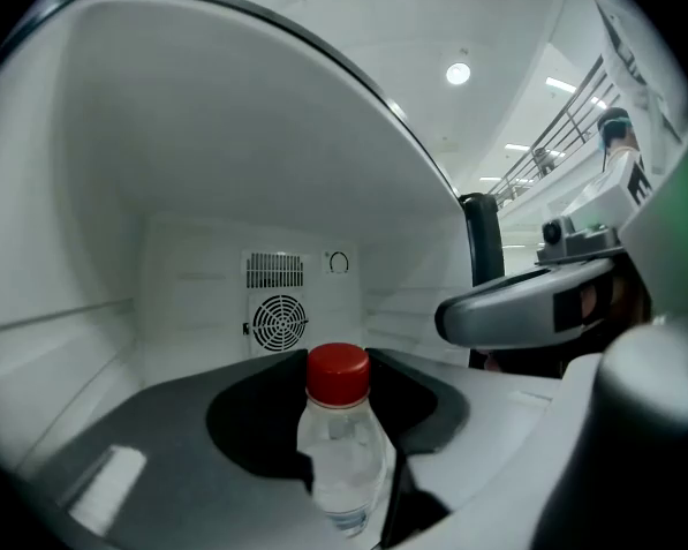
> What's farther from the viewpoint: the spot at 445,296 or the spot at 387,170?
The spot at 445,296.
> Point to a round fan grille. If something is missing from the image, reply can't see it.
279,321
> Report the depth value at the spot at 214,288. (Unit: mm)
181 millimeters.
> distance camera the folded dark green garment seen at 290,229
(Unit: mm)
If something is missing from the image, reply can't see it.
can't see it
> Distance, the spot at 252,225 to the open fridge seen at 202,206 in mm? If something is missing from the image, reply can't see it.
73 millimeters.
